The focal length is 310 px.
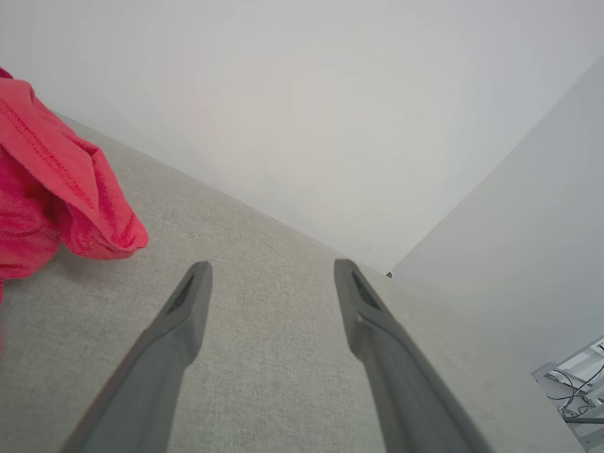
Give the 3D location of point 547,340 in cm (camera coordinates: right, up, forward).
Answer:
(91.4, -42.6, 116.5)

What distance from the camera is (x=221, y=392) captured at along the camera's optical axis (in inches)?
8.03

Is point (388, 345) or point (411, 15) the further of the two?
point (411, 15)

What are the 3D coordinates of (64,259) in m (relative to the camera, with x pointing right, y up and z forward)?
(-0.174, -0.024, 0.209)

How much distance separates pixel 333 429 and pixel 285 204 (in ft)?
1.620

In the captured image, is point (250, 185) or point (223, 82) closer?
point (223, 82)

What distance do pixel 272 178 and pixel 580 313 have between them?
1.213 meters

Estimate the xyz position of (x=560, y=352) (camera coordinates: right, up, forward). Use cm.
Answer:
(101.9, -49.4, 122.3)

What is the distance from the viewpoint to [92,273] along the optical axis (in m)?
0.214

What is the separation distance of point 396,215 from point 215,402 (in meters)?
0.621

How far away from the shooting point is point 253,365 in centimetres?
23.4

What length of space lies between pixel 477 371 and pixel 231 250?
0.391 meters

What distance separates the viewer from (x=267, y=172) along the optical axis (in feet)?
2.080

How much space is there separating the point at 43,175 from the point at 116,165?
0.216m

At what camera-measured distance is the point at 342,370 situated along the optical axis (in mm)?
285

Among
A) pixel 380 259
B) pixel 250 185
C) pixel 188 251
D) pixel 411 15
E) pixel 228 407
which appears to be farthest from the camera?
pixel 380 259

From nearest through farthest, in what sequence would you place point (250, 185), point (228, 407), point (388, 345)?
point (388, 345)
point (228, 407)
point (250, 185)

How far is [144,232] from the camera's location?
7.96 inches

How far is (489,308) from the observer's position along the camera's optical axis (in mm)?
1044

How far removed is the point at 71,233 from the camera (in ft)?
0.526

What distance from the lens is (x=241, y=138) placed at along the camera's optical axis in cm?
59.1

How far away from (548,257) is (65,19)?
4.224 feet

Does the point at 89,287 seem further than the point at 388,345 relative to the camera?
Yes
